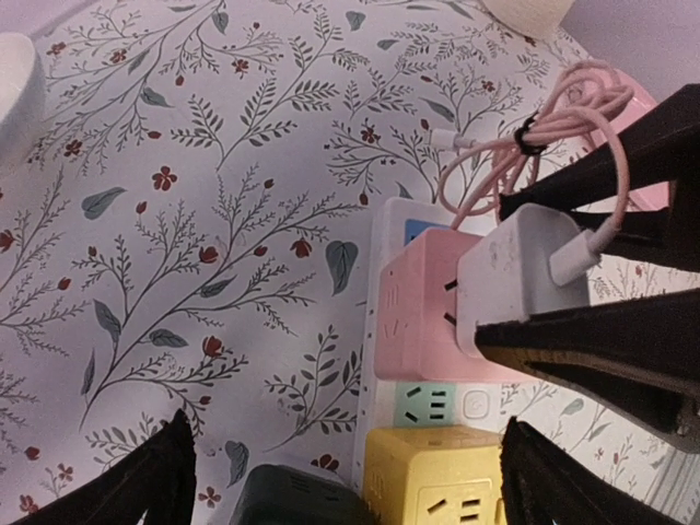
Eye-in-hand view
Quick check: how far is the plug @ 525,273 from the yellow cube @ 438,481 in millimetres? Answer in a sentence.
=> The yellow cube @ 438,481 lies at a distance from the plug @ 525,273 of about 80mm.
the depth at the yellow cube @ 438,481 in millimetres? Answer in a sentence.
=> From the lens, the yellow cube @ 438,481 is about 115mm away.
How far off is the plug @ 525,273 from whoever took this picture in millimetres? Answer in a sentence.
=> Along the camera's viewing axis, the plug @ 525,273 is 94mm out.
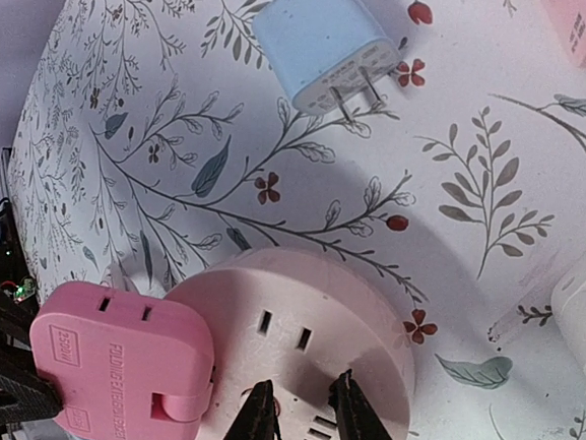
Quick check: how far is the point at 128,303 from the blue charger @ 325,42 in millimetres? Answer in a sentence.
=> The blue charger @ 325,42 lies at a distance from the point at 128,303 of about 101mm.
the depth at the blue charger @ 325,42 in millimetres? Answer in a sentence.
=> From the lens, the blue charger @ 325,42 is about 103mm away.
How far off is the point at 396,357 from whoever took this picture in millimetres? Answer in a sentence.
=> Along the camera's viewing axis, the point at 396,357 is 92mm out.
